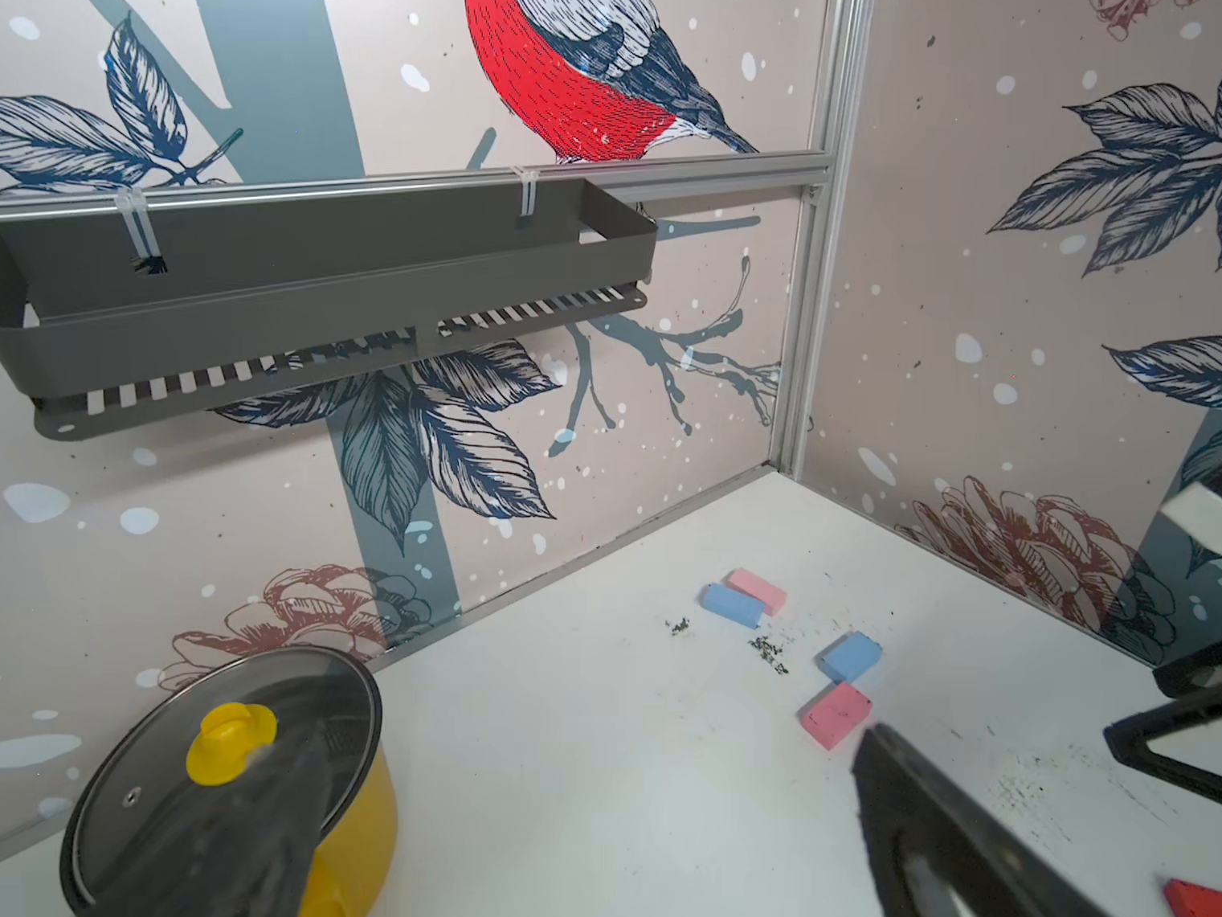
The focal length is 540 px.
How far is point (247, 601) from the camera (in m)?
0.503
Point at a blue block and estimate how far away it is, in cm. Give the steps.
Position in the image: (722, 601)
Endpoints: (704, 592), (761, 617)
Apparent span = sqrt((761 - 704)^2 + (617 - 592)^2) = 62 px
True span ≈ 6.5 cm
Depth = focal length * true span / apparent span = 540 * 6.5 / 62 = 56.6 cm
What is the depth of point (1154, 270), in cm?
48.2
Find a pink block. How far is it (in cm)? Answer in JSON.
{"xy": [840, 711], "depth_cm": 48.1}
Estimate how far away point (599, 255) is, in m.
0.405
